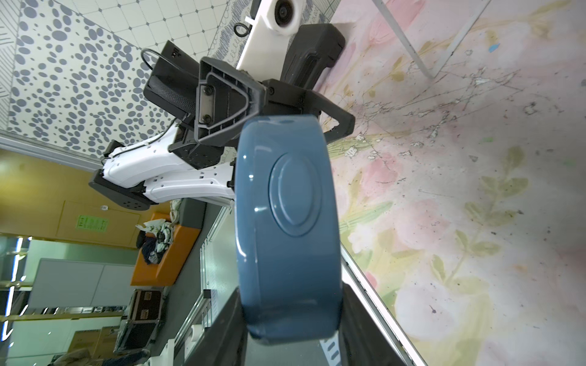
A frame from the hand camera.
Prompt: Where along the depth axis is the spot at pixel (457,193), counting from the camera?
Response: The spot at pixel (457,193) sits about 24.6 centimeters away.

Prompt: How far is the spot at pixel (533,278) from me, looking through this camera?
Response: Approximately 18.5 centimeters.

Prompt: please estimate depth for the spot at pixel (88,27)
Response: About 46.2 centimeters from the camera.

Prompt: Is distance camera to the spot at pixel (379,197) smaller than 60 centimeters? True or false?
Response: True.

